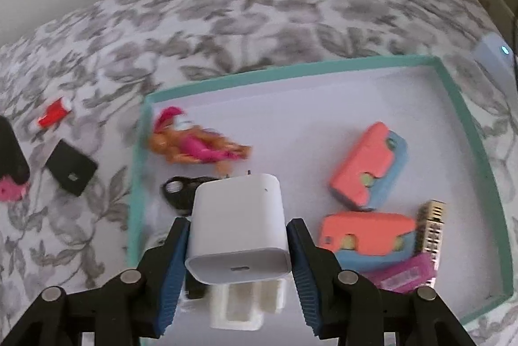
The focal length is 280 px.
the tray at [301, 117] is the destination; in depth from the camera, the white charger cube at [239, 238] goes farther
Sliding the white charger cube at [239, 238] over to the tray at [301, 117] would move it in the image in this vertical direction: up.
